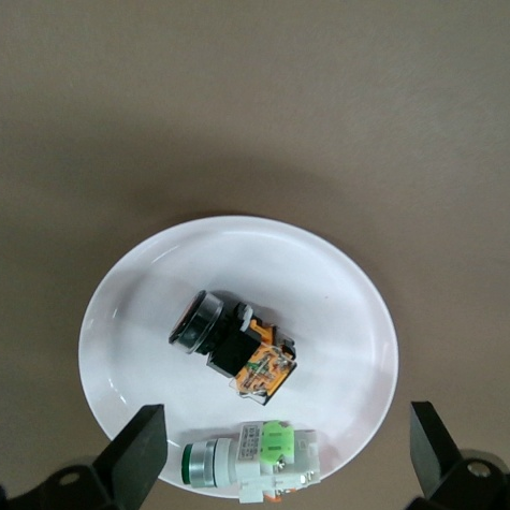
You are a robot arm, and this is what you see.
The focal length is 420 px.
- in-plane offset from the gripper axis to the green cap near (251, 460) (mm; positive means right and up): (-25, -66)
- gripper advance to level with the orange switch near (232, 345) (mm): 60
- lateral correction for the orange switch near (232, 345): left
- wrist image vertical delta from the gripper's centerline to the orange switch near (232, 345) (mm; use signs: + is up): +7
